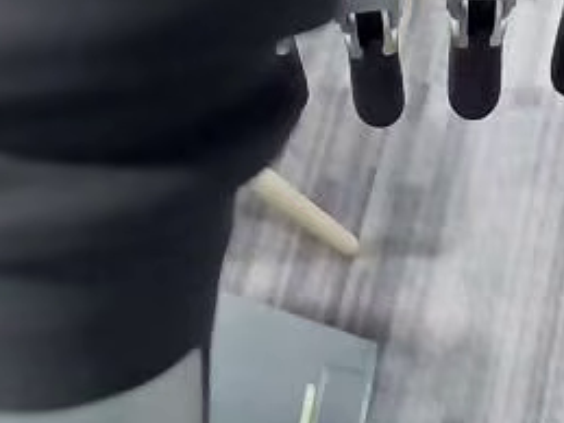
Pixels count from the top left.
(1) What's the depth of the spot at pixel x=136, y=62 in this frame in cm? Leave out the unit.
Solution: 5.4
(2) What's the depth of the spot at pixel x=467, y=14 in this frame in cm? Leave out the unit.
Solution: 16.0
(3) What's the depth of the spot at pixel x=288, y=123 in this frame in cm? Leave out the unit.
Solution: 6.8
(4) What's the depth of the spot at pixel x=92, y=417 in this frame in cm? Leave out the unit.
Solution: 7.3
